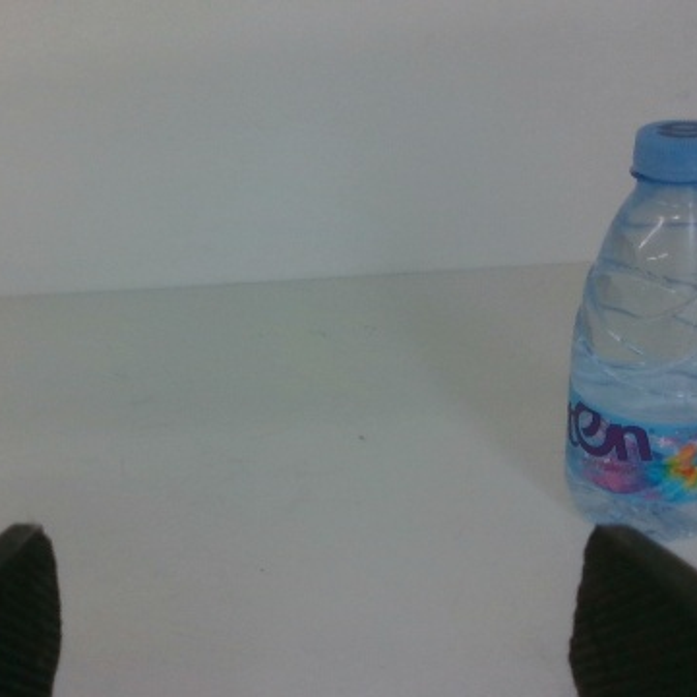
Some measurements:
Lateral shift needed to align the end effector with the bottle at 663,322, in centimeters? right by 13.4 cm
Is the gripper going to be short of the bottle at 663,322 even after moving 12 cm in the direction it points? yes
